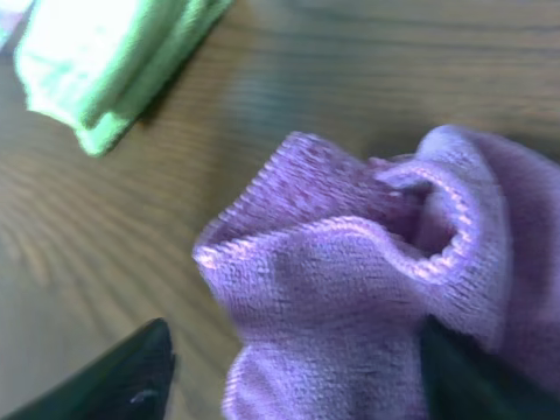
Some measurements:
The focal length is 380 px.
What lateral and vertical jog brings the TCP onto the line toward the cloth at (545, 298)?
right: 70 mm and up: 6 mm

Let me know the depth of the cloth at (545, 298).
103 mm

